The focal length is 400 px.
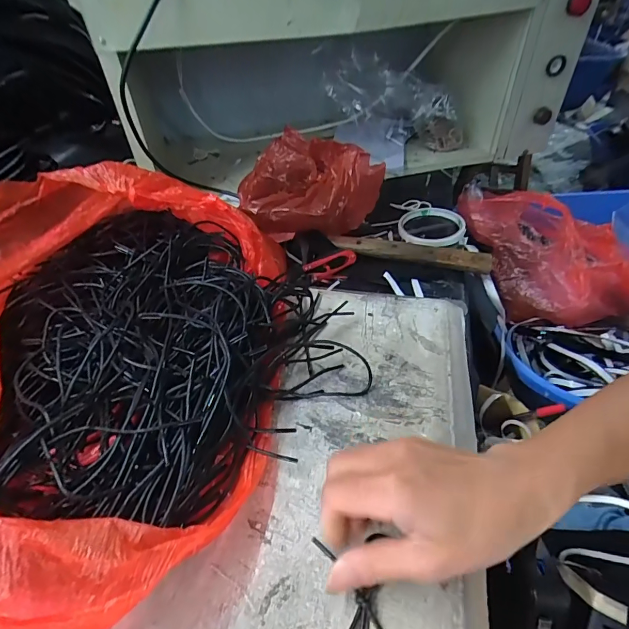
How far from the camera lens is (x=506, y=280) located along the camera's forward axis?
2.073 feet

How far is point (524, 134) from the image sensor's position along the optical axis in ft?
2.161

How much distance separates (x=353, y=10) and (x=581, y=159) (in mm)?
2010

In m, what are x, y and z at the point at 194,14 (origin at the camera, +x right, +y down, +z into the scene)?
(-0.198, -0.495, 0.664)

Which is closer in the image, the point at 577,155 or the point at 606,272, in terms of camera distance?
the point at 606,272

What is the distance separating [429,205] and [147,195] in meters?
0.380

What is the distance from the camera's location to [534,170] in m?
1.903

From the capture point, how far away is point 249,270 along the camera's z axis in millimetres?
397

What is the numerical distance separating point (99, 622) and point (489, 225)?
2.197ft

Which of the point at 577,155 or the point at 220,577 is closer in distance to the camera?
the point at 220,577

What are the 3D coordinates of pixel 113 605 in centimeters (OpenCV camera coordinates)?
(-9.5, 13.7, 18.9)

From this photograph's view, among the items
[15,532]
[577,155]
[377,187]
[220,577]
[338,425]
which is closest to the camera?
[15,532]

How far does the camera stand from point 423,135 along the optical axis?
2.270 feet

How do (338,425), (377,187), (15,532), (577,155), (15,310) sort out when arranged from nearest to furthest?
(15,532) → (338,425) → (15,310) → (377,187) → (577,155)

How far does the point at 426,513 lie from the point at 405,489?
0.015m

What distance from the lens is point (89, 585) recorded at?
19.2cm

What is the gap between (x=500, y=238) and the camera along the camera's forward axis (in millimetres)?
636

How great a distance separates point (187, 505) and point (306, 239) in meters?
0.335

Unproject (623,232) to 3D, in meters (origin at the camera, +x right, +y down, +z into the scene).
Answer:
(0.599, -0.159, 0.778)

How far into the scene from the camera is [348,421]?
312 mm

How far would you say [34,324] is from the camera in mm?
370

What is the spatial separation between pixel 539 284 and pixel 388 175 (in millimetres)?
288
